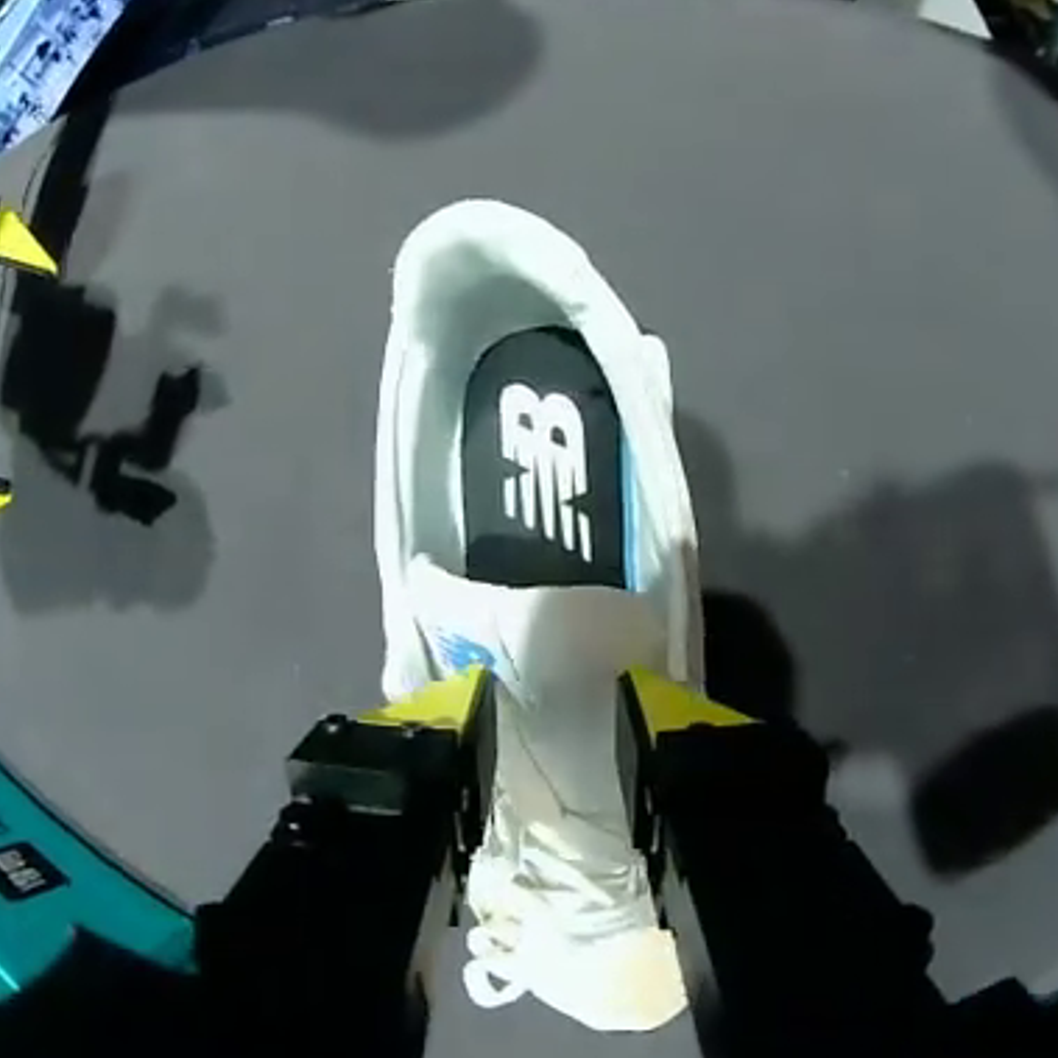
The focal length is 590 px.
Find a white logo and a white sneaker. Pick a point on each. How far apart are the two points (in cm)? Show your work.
White logo: pixel (542, 431), depth ≈ 19.6 cm
White sneaker: pixel (531, 498), depth ≈ 19.5 cm
Gap in the image plane ≈ 2.2 cm
Depth gap = 19.6 - 19.5 = 0.1 cm
Total distance = √(gap in the image plane² + depth gap²) = √(2.2² + 0.1²) = 2.2 cm
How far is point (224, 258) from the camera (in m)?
0.282
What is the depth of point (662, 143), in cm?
26.0
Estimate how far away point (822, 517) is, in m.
0.221
